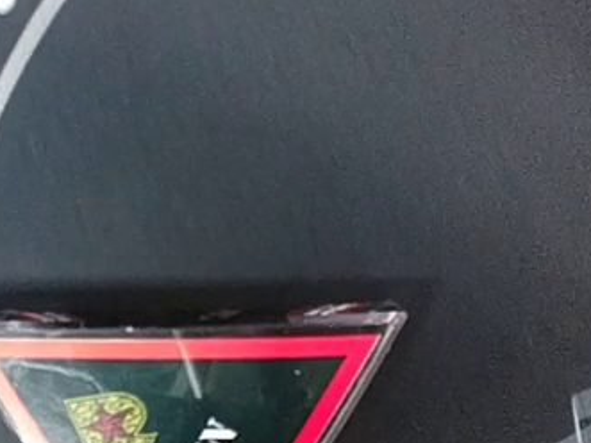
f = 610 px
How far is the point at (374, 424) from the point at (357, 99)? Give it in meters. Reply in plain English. Going straight from the point at (374, 424) to the point at (357, 99) covers 0.051 m.
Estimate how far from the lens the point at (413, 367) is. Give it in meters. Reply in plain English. The depth of the point at (413, 367) is 0.095 m.
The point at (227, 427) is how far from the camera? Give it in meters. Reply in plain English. Relative to the camera, the point at (227, 427) sits at a depth of 0.084 m.
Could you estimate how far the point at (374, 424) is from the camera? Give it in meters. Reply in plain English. In this image, the depth of the point at (374, 424) is roughly 0.095 m.
